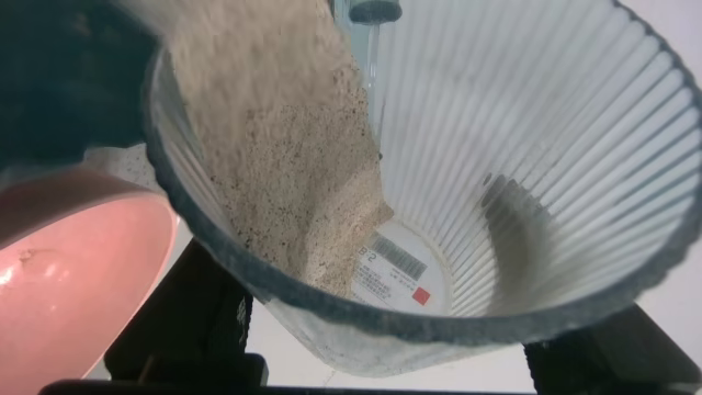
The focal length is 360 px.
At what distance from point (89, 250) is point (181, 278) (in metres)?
0.140

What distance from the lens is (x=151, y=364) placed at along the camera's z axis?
6.3 cm

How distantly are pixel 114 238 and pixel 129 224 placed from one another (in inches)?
0.57

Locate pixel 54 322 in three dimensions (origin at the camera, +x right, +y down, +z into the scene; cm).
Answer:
(-15.3, 6.3, 18.3)

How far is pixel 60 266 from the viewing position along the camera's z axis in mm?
180

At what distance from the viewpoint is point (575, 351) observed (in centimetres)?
7.4

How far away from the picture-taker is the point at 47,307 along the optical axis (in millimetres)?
181

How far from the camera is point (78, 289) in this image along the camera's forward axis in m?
0.187

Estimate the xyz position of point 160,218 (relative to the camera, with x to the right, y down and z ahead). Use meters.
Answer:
(-0.091, 0.008, 0.171)

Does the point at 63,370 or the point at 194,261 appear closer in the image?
the point at 194,261

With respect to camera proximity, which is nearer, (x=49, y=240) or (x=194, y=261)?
(x=194, y=261)

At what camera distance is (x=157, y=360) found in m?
0.064

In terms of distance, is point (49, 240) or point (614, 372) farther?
point (49, 240)

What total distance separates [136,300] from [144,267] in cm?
2.3

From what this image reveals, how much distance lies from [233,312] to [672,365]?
8.8cm

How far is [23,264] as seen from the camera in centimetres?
17.3

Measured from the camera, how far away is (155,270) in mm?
194
